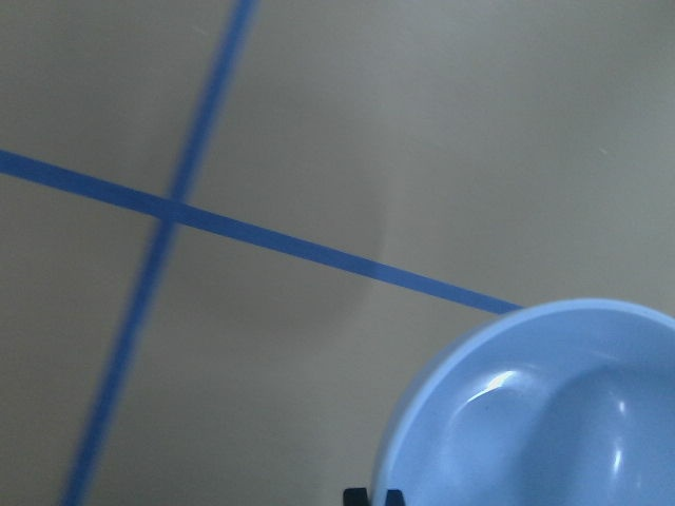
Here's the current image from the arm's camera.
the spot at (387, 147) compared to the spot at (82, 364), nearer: The spot at (82, 364)
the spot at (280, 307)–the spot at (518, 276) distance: 17 centimeters
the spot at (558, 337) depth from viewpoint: 19 centimeters
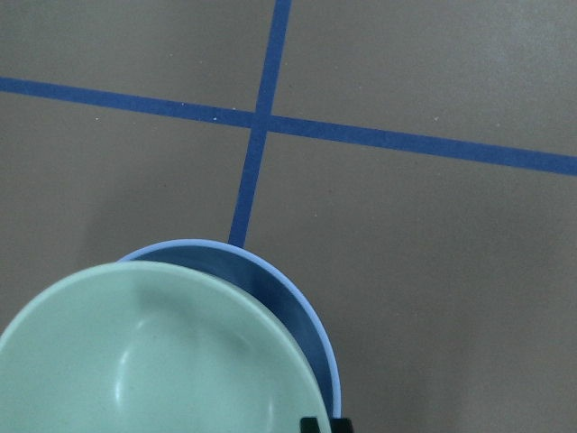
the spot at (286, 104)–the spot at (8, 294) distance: 22 centimeters
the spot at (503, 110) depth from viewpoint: 23 centimeters
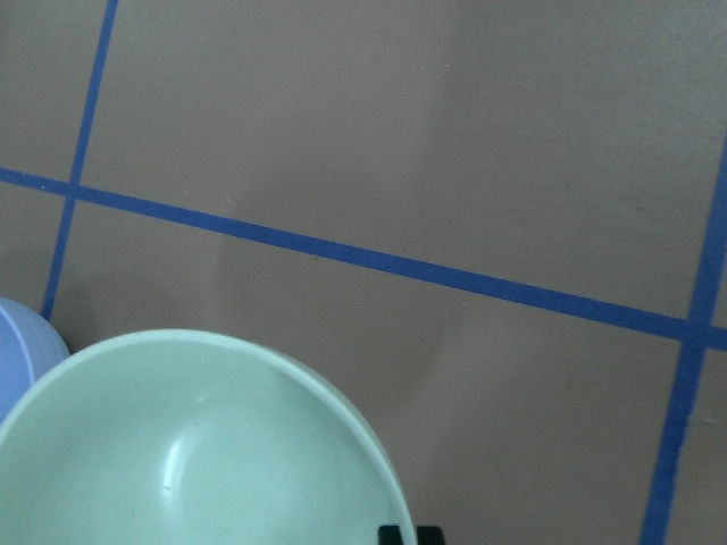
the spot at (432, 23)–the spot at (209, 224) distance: 18 centimeters
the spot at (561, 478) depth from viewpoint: 26 centimeters
